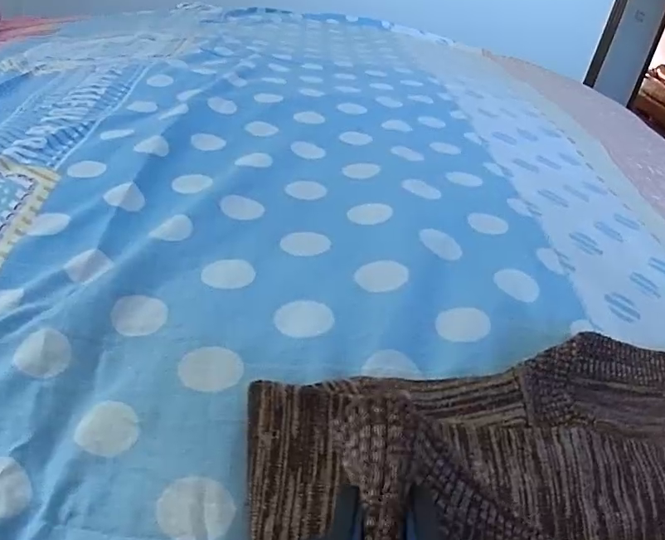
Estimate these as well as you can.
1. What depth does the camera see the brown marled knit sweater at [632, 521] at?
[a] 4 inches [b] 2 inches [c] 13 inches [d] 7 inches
[d]
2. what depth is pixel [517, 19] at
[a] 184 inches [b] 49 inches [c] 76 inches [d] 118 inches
[c]
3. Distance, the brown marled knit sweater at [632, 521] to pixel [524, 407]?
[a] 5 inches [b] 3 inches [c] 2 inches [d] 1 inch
[b]
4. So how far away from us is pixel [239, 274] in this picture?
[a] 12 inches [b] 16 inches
[a]
